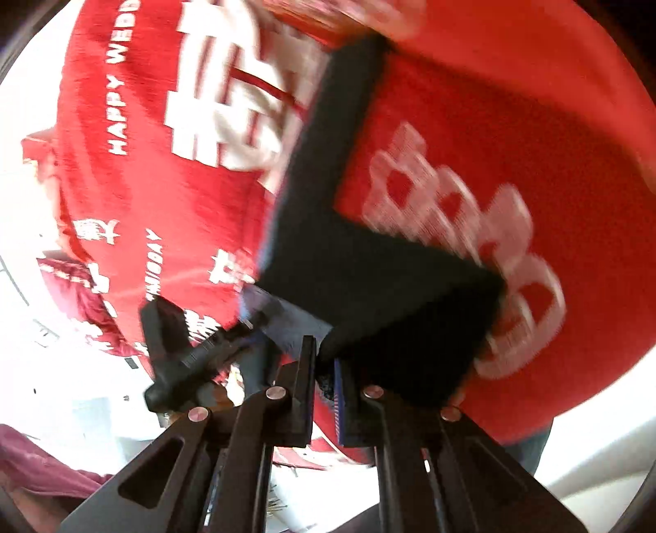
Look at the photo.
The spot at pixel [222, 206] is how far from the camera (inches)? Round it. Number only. 18
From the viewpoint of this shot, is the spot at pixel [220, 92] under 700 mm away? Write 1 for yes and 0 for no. 1
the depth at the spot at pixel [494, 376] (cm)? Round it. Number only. 12
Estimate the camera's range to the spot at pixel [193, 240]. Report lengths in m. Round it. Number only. 0.52
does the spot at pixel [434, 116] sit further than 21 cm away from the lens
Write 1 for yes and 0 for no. 0
